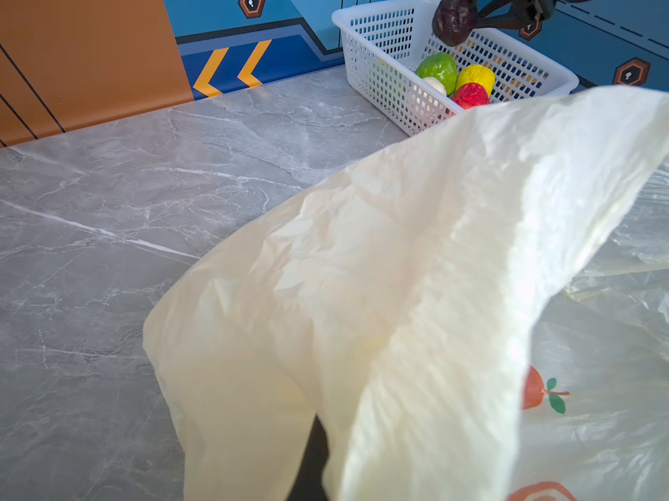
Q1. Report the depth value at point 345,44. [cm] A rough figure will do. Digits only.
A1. 49

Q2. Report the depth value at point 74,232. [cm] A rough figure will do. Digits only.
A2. 34

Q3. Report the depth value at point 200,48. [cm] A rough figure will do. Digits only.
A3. 47

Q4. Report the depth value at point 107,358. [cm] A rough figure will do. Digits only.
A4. 27

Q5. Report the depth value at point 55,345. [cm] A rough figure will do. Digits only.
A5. 27

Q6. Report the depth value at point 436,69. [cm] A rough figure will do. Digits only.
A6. 49

